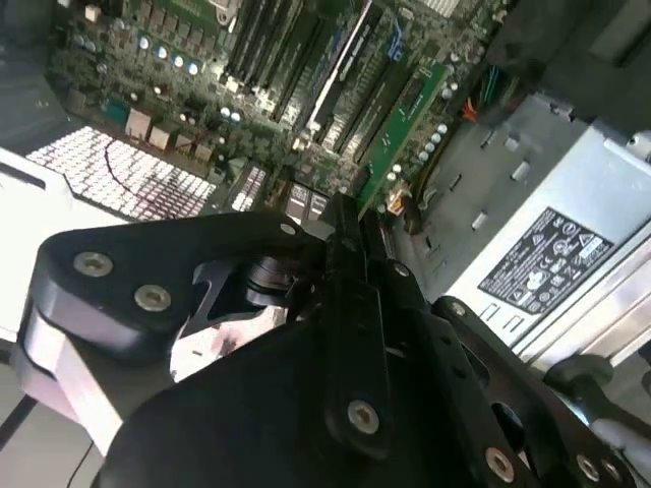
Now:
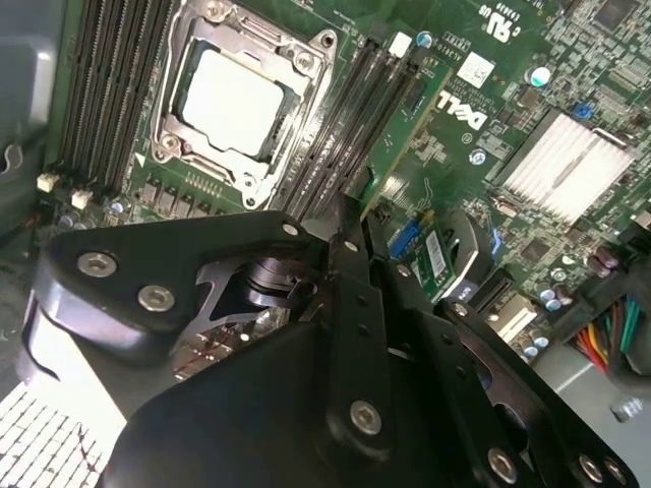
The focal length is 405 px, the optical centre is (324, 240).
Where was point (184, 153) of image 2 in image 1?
out of view
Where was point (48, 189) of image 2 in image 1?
[66, 4]
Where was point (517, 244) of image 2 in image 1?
[417, 45]
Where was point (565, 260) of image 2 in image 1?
[452, 57]
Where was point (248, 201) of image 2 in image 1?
[221, 17]
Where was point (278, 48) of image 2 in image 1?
out of view
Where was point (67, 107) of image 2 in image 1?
out of view
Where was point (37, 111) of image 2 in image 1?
out of view
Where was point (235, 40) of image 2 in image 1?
out of view
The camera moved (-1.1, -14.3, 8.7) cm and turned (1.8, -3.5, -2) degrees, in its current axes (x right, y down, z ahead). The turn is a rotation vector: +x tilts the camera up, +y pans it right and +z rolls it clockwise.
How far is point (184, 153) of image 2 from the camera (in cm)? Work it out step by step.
Same point in image 1: out of view, so can't triangulate
Estimated depth ≈ 21.7 cm
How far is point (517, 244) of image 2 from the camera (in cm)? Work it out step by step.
Same point in image 1: (417, 45)
Lens distortion: small
With the camera's turn undone = (417, 45) rotated by (-1.8, 3.5, 2) degrees = (448, 61)
Shift in y = 61 - 244 = -183 px
Pixels from centre = 61 - 240 = -179 px
Depth = (focal length × move down - pixels from centre × move ahead) / shift = (405 × (-14.3) - (-179) × 8.7) / (-183) = (-5791.5 - (-1557.3)) / (-183) = -4234.2 / (-183) = 23.1 cm
